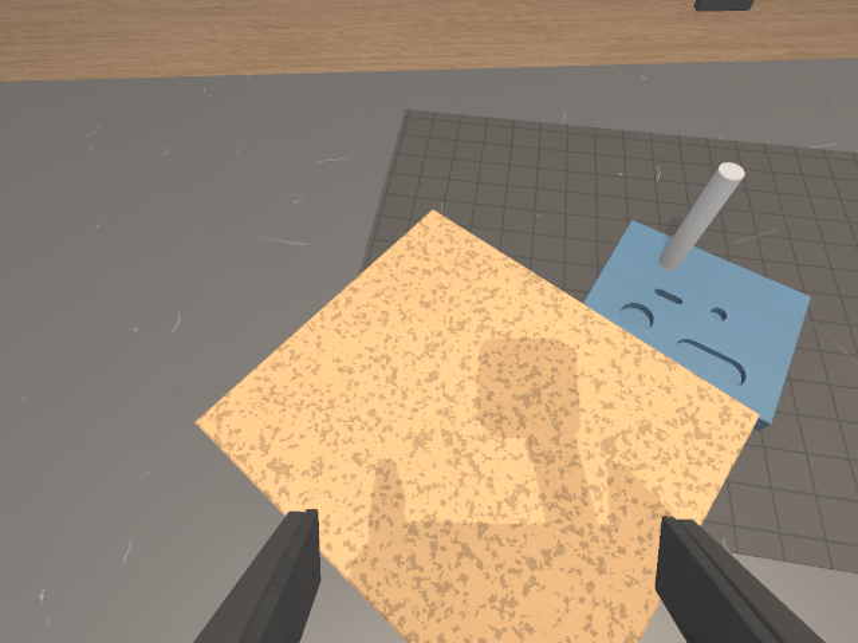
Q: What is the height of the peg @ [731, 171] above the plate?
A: 7 cm
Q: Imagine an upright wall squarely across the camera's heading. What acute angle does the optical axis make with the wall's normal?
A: 60 degrees
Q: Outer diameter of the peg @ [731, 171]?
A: 1 cm
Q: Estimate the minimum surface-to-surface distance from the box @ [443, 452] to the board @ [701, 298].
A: 3 cm
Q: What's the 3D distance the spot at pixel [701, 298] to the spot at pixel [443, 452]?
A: 19 cm
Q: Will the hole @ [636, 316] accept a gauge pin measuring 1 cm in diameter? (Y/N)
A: Y
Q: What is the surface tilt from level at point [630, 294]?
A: 0 degrees
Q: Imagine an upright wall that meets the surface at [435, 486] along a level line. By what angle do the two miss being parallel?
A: 90 degrees
